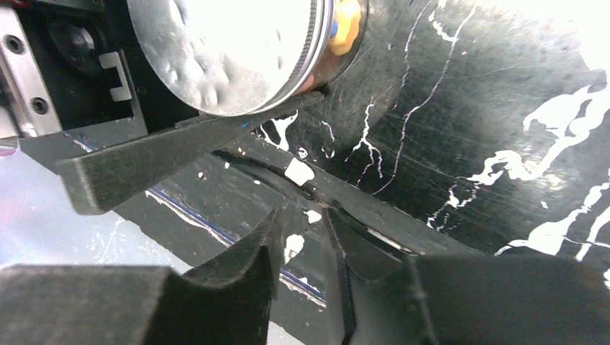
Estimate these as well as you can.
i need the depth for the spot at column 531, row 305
3.1 cm
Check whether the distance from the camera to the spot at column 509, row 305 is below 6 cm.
yes
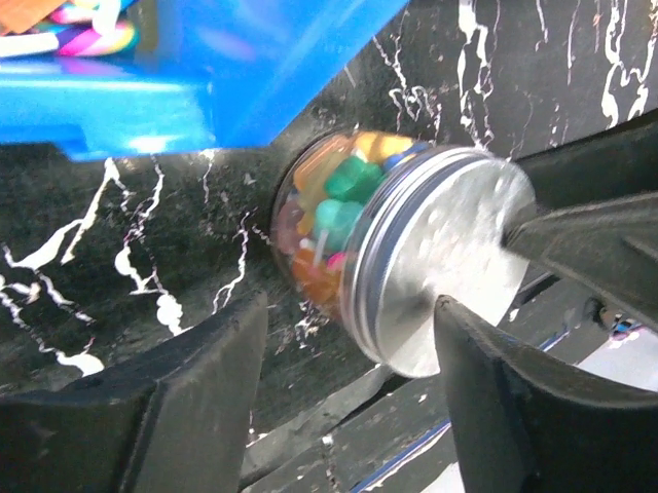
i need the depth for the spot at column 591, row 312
40.7 cm
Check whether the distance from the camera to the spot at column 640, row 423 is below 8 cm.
yes
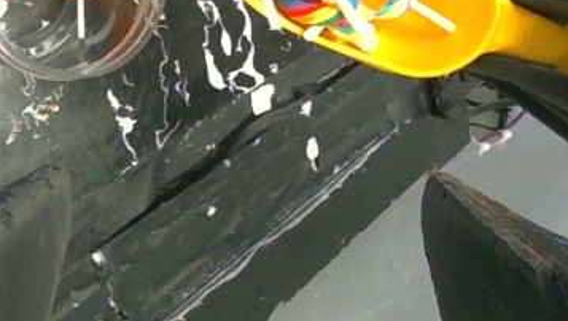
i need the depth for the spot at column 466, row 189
13.0 cm
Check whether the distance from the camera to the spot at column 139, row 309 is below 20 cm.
no
